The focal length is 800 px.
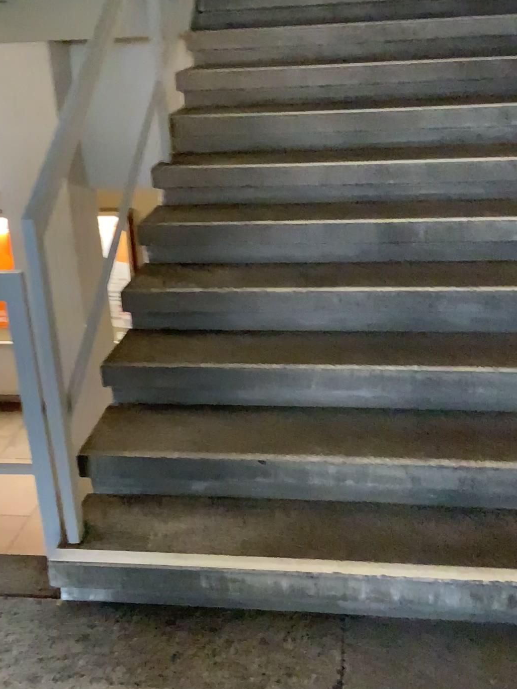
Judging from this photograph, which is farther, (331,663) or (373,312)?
(373,312)

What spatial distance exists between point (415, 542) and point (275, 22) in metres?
2.67

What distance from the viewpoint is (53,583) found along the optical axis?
2279mm

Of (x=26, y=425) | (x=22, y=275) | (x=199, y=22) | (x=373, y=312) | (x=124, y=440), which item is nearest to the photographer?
(x=22, y=275)

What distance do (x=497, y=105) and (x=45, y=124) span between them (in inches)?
88.0

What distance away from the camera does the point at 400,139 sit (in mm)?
3282

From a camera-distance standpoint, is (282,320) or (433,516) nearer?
(433,516)

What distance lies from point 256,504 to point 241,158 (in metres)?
1.56

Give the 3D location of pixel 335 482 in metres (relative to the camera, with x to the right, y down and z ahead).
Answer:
(0.23, 0.40, 2.37)

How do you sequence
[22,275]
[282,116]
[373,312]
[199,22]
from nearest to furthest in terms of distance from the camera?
[22,275] < [373,312] < [282,116] < [199,22]

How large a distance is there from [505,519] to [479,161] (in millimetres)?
1522

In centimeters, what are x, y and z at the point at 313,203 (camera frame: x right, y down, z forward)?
(21, -55, 312)

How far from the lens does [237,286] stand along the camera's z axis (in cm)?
287

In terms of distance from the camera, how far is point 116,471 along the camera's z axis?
8.13 feet

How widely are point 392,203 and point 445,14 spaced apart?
1.26m

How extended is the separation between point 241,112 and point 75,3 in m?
1.13

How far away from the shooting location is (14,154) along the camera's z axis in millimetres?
4308

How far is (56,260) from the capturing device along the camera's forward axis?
3.91 m

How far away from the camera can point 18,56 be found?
407cm

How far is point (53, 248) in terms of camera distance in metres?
3.93

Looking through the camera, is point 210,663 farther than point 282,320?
No

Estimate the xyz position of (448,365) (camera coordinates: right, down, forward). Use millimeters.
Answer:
(599, 65, 2539)

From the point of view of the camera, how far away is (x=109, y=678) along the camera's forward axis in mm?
2057
